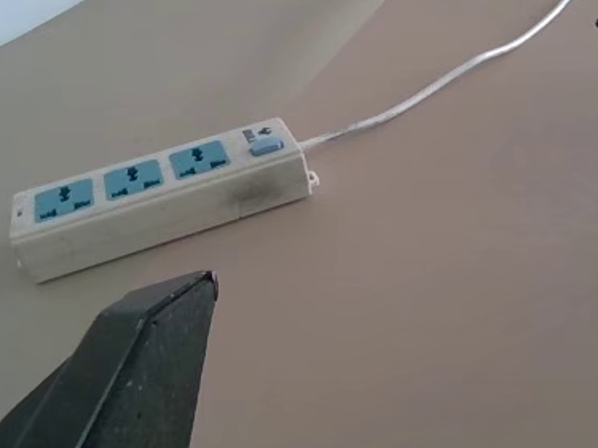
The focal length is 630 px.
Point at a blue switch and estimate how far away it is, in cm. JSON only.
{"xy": [262, 147], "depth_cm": 38.7}
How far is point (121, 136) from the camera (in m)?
0.493
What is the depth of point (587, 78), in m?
0.487
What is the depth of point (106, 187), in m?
0.372
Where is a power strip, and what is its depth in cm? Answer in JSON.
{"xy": [82, 220], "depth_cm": 35.4}
